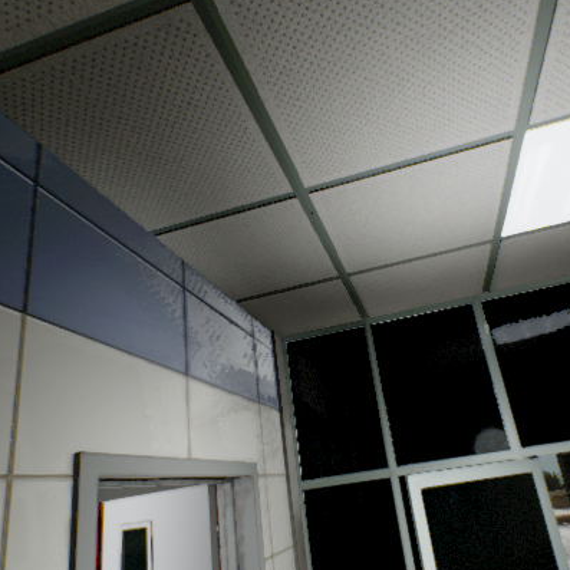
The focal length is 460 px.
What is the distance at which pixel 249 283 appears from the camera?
306 cm

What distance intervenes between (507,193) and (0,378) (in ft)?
7.83

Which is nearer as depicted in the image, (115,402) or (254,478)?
(115,402)

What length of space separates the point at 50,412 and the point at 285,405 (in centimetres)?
241

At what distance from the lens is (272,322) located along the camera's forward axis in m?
3.74

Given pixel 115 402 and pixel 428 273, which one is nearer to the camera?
pixel 115 402

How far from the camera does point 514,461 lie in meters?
3.07

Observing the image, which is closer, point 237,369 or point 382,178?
point 382,178

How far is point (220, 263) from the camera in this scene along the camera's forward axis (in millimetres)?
2777

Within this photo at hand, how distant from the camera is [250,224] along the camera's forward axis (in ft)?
8.01

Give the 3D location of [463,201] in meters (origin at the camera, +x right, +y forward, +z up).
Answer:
(0.95, 2.43, 0.44)

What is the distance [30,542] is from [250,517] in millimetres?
1606

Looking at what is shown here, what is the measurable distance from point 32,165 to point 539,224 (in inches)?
103

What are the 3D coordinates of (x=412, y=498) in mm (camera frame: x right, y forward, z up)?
(857, 2896, -1433)

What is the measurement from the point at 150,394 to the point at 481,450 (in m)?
2.50

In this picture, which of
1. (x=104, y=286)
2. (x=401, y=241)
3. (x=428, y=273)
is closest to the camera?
(x=104, y=286)

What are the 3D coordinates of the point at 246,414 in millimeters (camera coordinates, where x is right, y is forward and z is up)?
(-249, 3004, -863)

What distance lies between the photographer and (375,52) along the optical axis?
1587 mm

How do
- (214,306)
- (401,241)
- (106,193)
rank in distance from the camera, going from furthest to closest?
(214,306)
(401,241)
(106,193)

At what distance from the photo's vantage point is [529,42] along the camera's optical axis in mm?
1594

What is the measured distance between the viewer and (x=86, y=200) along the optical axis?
2.00 metres

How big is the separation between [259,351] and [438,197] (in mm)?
1810

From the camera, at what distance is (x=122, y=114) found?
5.70 feet
